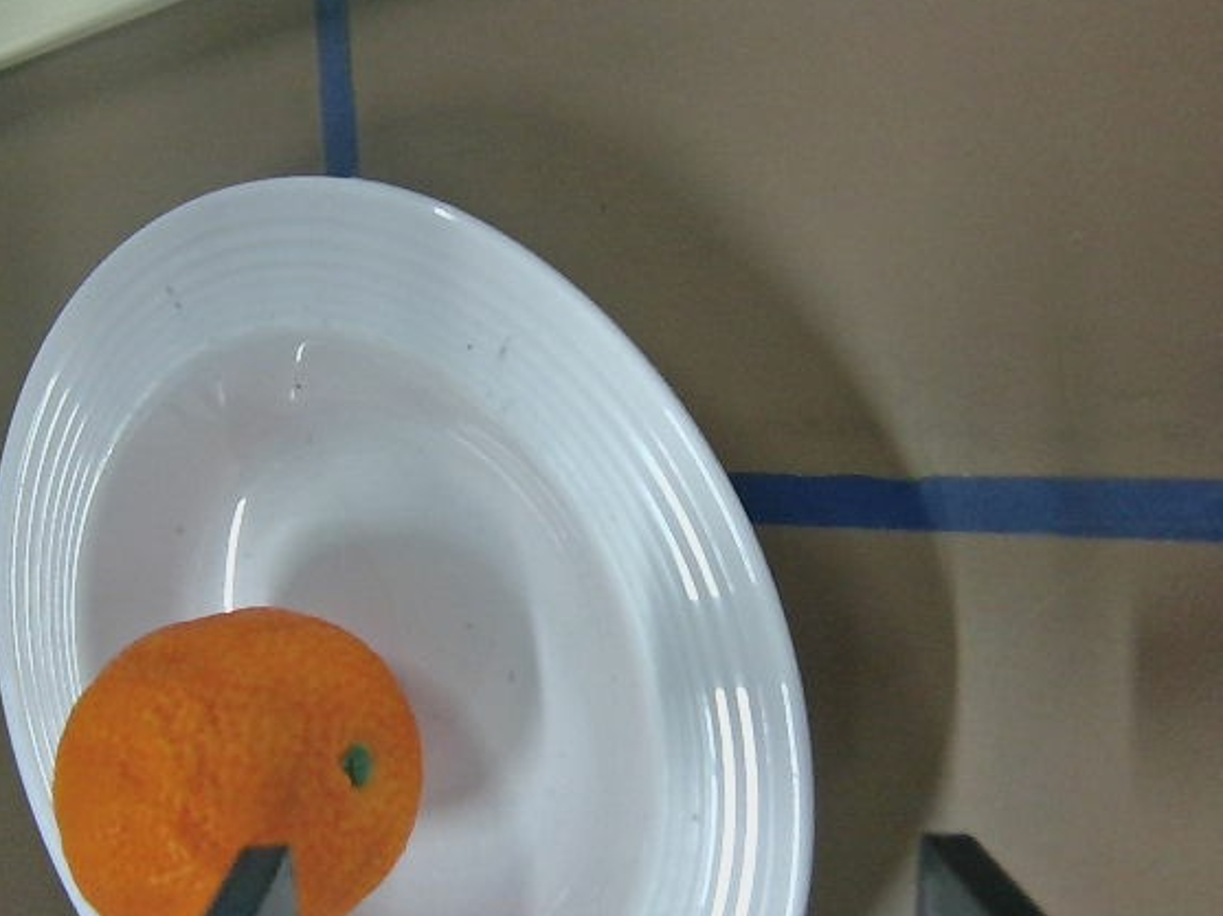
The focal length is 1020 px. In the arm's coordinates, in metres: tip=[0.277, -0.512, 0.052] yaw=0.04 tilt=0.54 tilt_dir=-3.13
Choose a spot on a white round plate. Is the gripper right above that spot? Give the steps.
White round plate: pixel (323, 400)
Spot straight below the gripper: (676, 800)
Offset right in the picture ≈ -0.085 m
Offset up in the picture ≈ 0.074 m
Picture right, in the arm's axes = (cos(yaw), sin(yaw)) = (cos(0.04), sin(0.04)) = (0.999, 0.040)
Picture up, in the arm's axes = (-sin(yaw), cos(yaw)) = (-0.040, 0.999)
Move = offset right · picture right + offset up · picture up = -0.085 · (0.999, 0.040) + 0.074 · (-0.040, 0.999) = (-0.088, 0.071) m
Goal = tip + move = (0.277, -0.512) + (-0.088, 0.071) = (0.189, -0.441) m
Length of the move = √((-0.088)² + 0.071²) = 0.113 m
Lined up (within 0.02 m)? 0.113 ≥ 0.02, so no
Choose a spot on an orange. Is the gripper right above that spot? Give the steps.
Orange: pixel (253, 725)
Spot straight below the gripper: (676, 800)
Offset right in the picture ≈ -0.073 m
Offset up in the picture ≈ 0.013 m
Picture right, in the arm's axes = (cos(yaw), sin(yaw)) = (cos(0.04), sin(0.04)) = (0.999, 0.040)
Picture up, in the arm's axes = (-sin(yaw), cos(yaw)) = (-0.040, 0.999)
Move = offset right · picture right + offset up · picture up = -0.073 · (0.999, 0.040) + 0.013 · (-0.040, 0.999) = (-0.073, 0.010) m
Goal = tip + move = (0.277, -0.512) + (-0.073, 0.010) = (0.204, -0.502) m
Length of the move = √((-0.073)² + 0.010²) = 0.074 m
Lined up (within 0.02 m)? 0.074 ≥ 0.02, so no
